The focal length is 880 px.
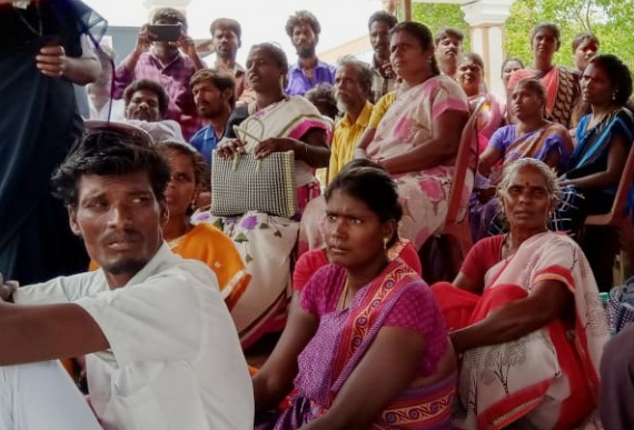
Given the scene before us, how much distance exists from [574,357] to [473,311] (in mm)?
378

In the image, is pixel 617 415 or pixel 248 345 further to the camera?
pixel 248 345

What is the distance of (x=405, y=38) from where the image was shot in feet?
14.0

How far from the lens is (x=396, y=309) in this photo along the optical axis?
2.33 m

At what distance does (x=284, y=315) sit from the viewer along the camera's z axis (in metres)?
3.86

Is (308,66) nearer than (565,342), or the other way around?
(565,342)

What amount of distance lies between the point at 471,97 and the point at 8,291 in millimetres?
4271

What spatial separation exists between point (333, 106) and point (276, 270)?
1.76m

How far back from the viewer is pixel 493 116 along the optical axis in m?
5.76

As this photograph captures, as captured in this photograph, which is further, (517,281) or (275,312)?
(275,312)

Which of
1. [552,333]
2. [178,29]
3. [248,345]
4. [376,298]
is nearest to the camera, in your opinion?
[376,298]

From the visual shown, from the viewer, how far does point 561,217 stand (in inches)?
161

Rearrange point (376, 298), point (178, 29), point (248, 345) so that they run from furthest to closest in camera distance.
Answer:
point (178, 29), point (248, 345), point (376, 298)

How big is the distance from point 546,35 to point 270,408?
3841 mm

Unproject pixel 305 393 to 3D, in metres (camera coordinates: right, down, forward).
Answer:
(-0.03, 0.52, 2.58)

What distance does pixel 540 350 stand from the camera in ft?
9.29

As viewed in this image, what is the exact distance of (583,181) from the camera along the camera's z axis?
14.0ft

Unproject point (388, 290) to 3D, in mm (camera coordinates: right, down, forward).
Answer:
(196, 206, 2407)

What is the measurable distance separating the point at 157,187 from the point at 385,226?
0.74m

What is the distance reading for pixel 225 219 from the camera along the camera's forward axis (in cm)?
412

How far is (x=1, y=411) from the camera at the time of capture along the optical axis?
1759 millimetres

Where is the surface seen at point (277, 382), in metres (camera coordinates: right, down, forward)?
(-0.12, 0.52, 2.76)

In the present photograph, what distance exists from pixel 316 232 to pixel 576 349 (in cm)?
133
